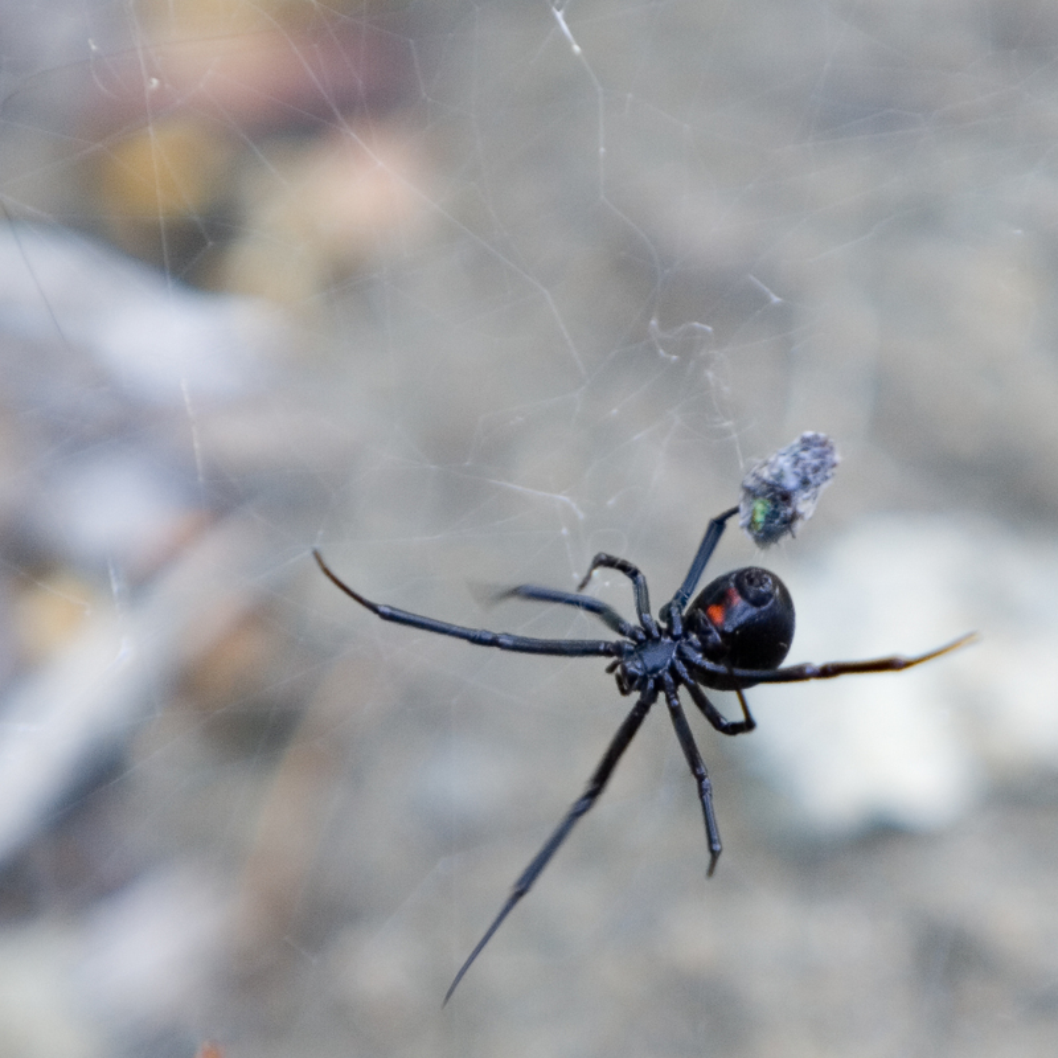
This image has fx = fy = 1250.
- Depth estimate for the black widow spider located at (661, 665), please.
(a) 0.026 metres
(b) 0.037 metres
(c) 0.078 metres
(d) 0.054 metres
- c
